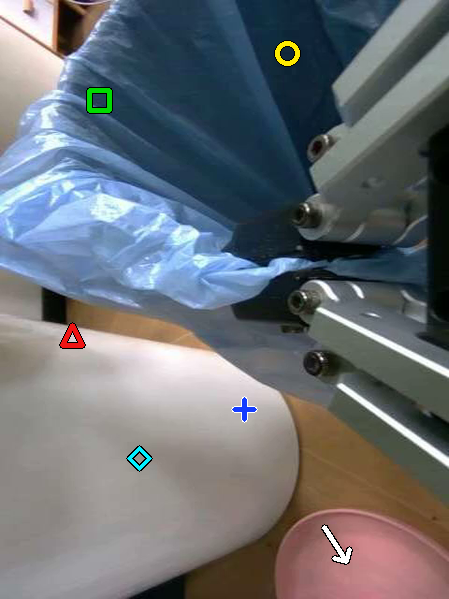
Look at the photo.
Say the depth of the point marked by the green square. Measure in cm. 16.7 cm
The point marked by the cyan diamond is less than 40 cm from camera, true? Yes
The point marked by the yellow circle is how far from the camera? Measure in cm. 19.7 cm
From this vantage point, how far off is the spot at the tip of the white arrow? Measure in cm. 38.8 cm
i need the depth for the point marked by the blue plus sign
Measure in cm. 43.3 cm
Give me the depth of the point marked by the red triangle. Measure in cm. 37.0 cm
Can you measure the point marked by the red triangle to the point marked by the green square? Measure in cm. 26.9 cm
